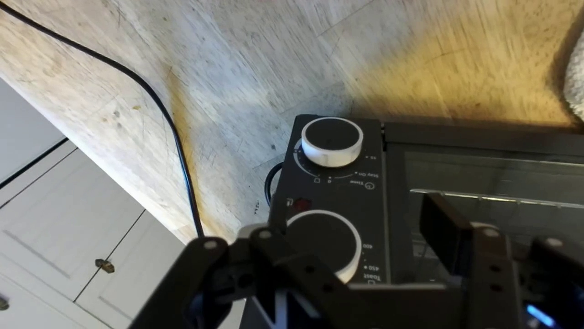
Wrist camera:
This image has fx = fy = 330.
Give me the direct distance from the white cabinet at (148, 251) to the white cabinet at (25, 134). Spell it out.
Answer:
sixty-two centimetres
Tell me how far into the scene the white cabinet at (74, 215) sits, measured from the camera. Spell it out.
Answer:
one hundred twenty-two centimetres
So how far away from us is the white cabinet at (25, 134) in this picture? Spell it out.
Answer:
one hundred eighteen centimetres
